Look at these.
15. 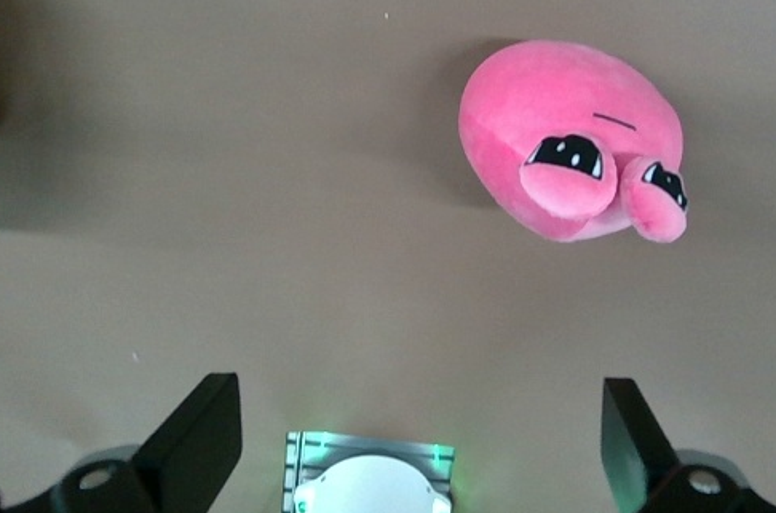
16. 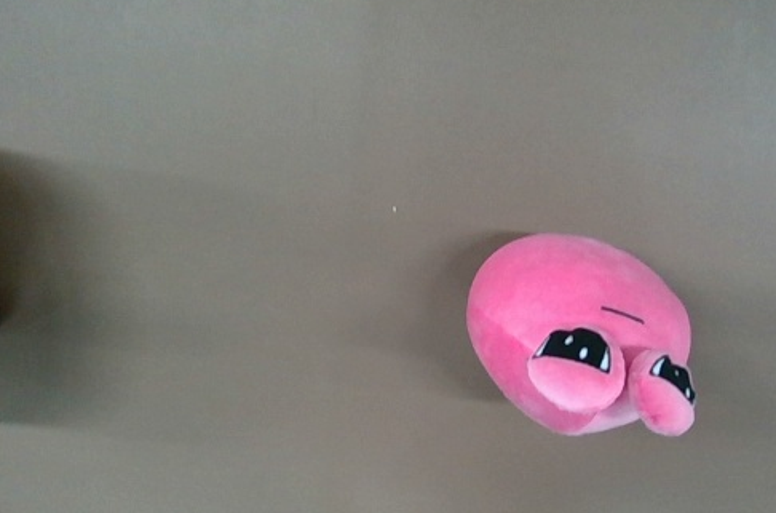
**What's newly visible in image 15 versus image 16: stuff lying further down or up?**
Down.

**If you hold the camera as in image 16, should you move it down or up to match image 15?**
Down.

